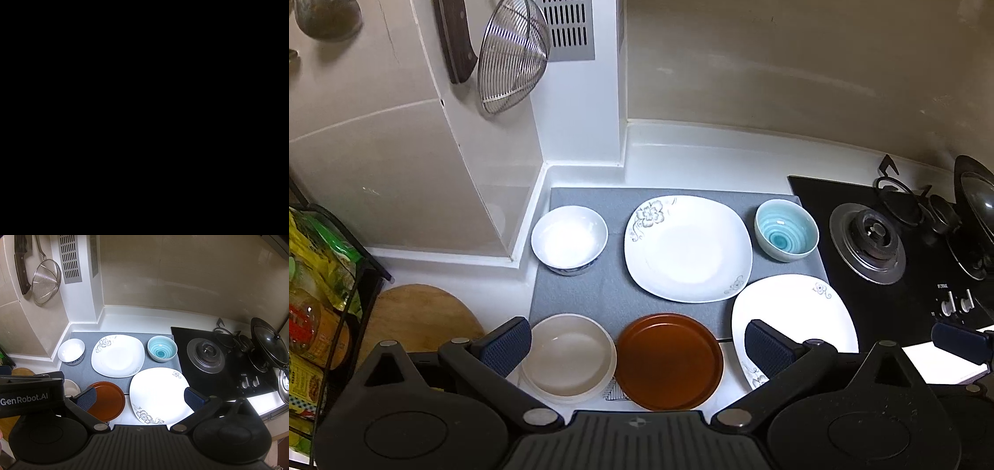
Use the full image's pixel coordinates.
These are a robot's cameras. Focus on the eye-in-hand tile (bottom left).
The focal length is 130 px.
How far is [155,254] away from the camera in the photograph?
1.474 ft

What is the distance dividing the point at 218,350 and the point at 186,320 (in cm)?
26.0

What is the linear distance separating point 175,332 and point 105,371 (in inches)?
15.34

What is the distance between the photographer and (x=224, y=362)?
0.557 m

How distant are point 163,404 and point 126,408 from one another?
4.95 inches

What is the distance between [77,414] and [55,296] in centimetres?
52.8

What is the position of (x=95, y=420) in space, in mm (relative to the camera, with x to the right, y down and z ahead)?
(-24, 33, 62)

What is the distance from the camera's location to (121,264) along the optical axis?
48.6 centimetres

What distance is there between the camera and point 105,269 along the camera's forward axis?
50.1 centimetres

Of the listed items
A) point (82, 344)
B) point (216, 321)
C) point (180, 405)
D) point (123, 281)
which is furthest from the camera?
point (216, 321)

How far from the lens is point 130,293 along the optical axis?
616 mm

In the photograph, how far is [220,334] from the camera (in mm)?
675

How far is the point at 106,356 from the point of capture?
523 millimetres

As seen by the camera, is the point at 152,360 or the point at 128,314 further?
the point at 128,314

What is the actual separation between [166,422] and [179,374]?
18.1cm

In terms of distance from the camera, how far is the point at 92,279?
0.438 meters

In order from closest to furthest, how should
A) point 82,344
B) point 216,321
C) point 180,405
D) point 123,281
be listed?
point 180,405 → point 82,344 → point 123,281 → point 216,321

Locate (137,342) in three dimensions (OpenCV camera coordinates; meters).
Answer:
(-0.016, -0.058, 0.550)

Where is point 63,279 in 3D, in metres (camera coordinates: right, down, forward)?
(-0.301, -0.298, 0.395)

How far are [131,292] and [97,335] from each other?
268 millimetres

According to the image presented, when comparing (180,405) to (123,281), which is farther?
(123,281)

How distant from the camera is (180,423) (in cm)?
6.0
